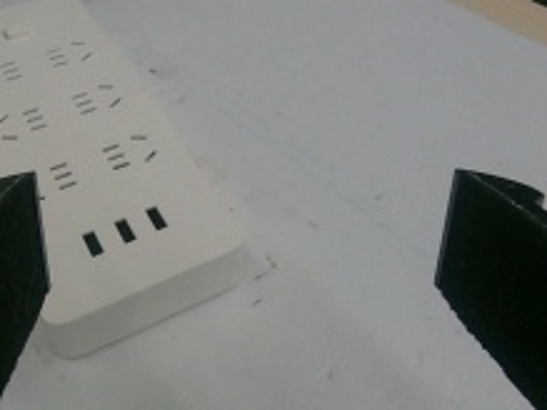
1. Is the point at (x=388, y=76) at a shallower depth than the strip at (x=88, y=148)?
No.
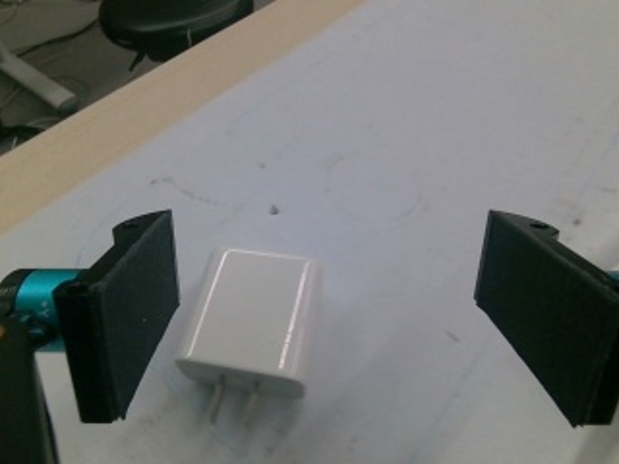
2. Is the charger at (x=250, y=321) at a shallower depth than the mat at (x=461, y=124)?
Yes.
